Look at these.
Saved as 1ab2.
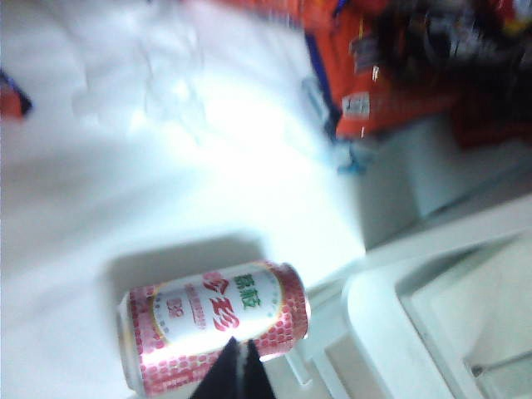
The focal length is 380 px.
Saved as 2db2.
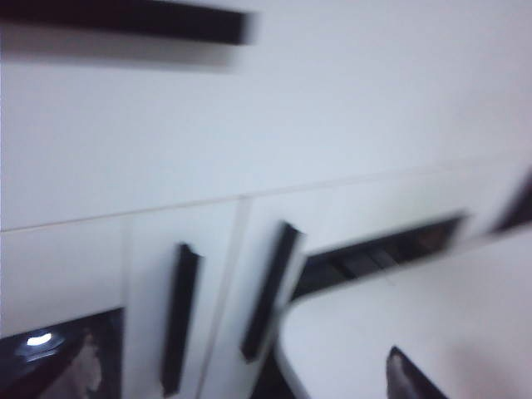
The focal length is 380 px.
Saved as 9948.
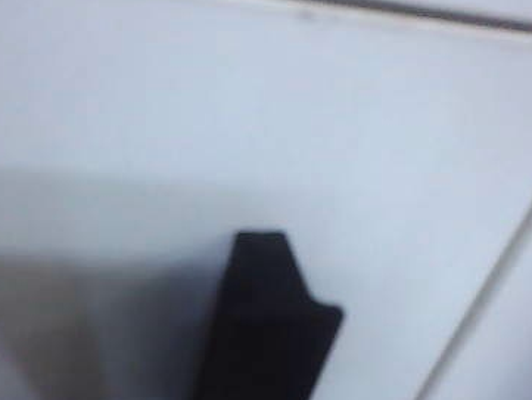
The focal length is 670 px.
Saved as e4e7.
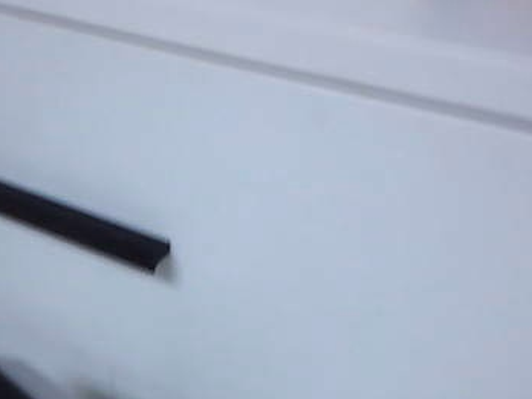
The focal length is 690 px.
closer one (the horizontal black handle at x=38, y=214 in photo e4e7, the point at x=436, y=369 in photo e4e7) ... the point at x=436, y=369 in photo e4e7
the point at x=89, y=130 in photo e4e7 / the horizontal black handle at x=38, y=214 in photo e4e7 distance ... 5.5 cm
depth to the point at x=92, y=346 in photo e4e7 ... 37.7 cm
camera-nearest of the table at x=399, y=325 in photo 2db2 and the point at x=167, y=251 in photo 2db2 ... the point at x=167, y=251 in photo 2db2
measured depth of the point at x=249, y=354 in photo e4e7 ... 31.9 cm
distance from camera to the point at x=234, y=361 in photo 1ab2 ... 8.6 cm
